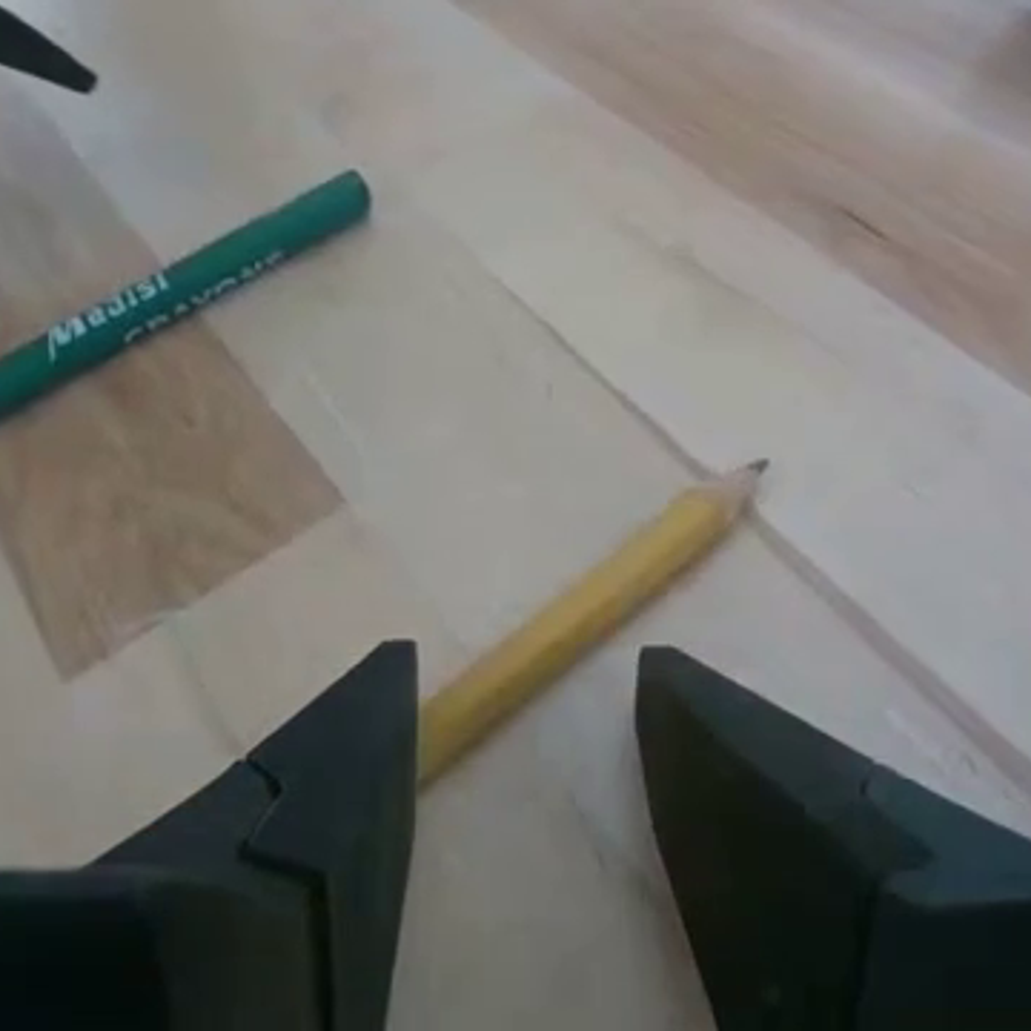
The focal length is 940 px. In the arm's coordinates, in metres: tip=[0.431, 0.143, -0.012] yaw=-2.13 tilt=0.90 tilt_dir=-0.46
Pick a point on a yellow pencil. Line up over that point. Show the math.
Yellow pencil: at (588, 608)
Spot straight below the gripper: (532, 702)
Offset right in the image ≈ 0.008 m
Offset up in the image ≈ 0.012 m
Image right, in the arm's axes = (cos(yaw), sin(yaw)) = (cos(-2.13), sin(-2.13)) = (-0.531, -0.848)
Image up, in the arm's axes = (-sin(yaw), cos(yaw)) = (0.848, -0.531)
Move = offset right · image right + offset up · image up = 0.008 · (-0.531, -0.848) + 0.012 · (0.848, -0.531) = (0.006, -0.013) m
Goal = tip + move = (0.431, 0.143) + (0.006, -0.013) = (0.437, 0.130) m
Length of the move = √(0.006² + (-0.013)²) = 0.014 m
Lined up before the move (within 0.02 m)? 0.014 < 0.02, so yes
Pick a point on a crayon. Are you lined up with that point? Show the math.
Crayon: at (141, 302)
Spot straight below the gripper: (532, 702)
Offset right in the image ≈ -0.062 m
Offset up in the image ≈ 0.072 m
Image right, in the arm's axes = (cos(yaw), sin(yaw)) = (cos(-2.13), sin(-2.13)) = (-0.531, -0.848)
Image up, in the arm's axes = (-sin(yaw), cos(yaw)) = (0.848, -0.531)
Move = offset right · image right + offset up · image up = -0.062 · (-0.531, -0.848) + 0.072 · (0.848, -0.531) = (0.094, 0.014) m
Goal = tip + move = (0.431, 0.143) + (0.094, 0.014) = (0.525, 0.157) m
Length of the move = √(0.094² + 0.014²) = 0.095 m
Lined up (within 0.02 m)? 0.095 ≥ 0.02, so no
